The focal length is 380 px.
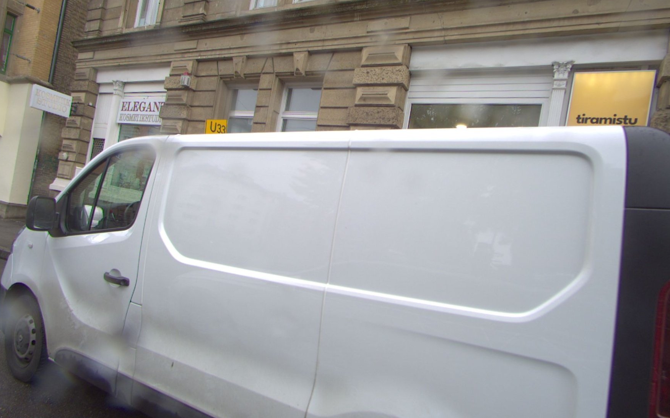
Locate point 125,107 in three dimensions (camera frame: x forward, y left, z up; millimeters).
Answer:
(10600, 5764, 2672)

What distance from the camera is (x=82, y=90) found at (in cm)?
1128

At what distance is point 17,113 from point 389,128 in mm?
16602

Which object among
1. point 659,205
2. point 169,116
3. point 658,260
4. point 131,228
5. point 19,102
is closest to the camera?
point 658,260

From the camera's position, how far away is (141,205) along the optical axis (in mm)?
2251

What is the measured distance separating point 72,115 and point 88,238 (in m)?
11.1

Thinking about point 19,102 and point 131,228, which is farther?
point 19,102

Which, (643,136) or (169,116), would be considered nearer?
(643,136)

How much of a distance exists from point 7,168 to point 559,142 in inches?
675

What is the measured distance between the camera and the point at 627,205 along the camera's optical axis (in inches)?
46.5

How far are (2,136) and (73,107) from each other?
4947 mm

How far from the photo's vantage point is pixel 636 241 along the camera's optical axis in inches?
45.8

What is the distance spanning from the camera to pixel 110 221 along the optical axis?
8.46 feet

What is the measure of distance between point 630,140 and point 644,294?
479 millimetres

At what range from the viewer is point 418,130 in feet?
4.55

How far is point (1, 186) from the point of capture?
13.4m

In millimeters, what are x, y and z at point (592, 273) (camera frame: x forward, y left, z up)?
(1190, -826, -201)

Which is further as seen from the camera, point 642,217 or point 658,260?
point 642,217

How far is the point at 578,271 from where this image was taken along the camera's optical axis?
1.22 meters

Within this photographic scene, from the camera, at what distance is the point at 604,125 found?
3.86ft

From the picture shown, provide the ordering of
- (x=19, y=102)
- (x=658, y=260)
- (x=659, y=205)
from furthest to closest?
(x=19, y=102) → (x=659, y=205) → (x=658, y=260)

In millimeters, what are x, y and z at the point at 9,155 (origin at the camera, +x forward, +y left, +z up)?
(13409, 11339, 1786)

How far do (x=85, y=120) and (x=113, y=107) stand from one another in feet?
4.22
